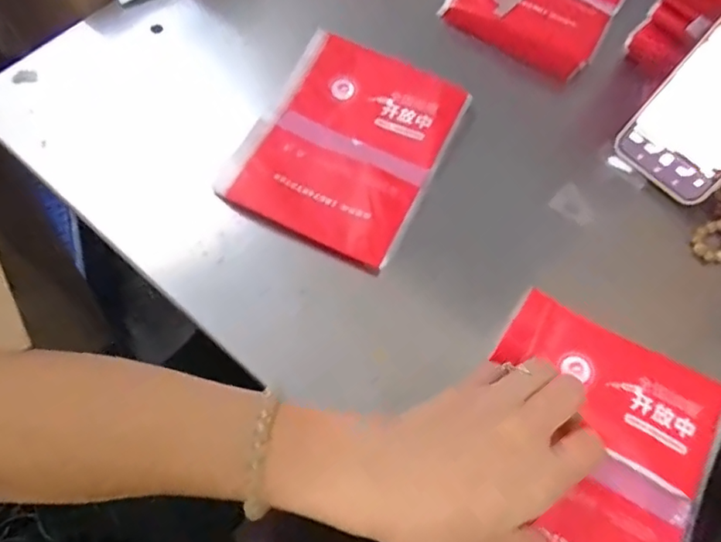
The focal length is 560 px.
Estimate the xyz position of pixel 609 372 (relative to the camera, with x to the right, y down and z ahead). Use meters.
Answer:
(0.151, 0.061, 0.338)

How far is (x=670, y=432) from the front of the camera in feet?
1.057

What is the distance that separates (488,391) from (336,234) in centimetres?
15.1

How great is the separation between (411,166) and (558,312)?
0.466ft

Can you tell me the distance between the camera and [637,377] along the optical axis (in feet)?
1.104

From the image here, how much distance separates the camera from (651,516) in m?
0.314

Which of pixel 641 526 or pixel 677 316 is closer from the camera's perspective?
pixel 641 526

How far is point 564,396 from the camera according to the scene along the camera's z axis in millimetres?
295

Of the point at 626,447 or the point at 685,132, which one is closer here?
the point at 626,447

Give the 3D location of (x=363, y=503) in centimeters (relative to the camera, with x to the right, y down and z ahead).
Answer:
(0.1, 9.9, 23.8)

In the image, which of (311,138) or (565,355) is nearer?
(565,355)

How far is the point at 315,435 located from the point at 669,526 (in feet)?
0.707

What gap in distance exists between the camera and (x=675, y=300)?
39.5 centimetres

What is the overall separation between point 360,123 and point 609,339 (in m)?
0.228

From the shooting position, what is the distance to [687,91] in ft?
1.265

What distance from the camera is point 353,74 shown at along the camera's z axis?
1.392 feet

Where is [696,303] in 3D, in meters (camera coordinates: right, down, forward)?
(0.235, 0.023, 0.390)

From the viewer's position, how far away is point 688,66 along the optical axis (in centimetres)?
38.2

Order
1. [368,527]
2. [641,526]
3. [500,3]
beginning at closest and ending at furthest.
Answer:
[368,527] → [641,526] → [500,3]

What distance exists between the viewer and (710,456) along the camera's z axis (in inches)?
12.51

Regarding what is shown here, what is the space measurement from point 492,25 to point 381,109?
123mm

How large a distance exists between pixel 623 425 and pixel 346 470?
180 mm

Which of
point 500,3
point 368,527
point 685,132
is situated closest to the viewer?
point 368,527
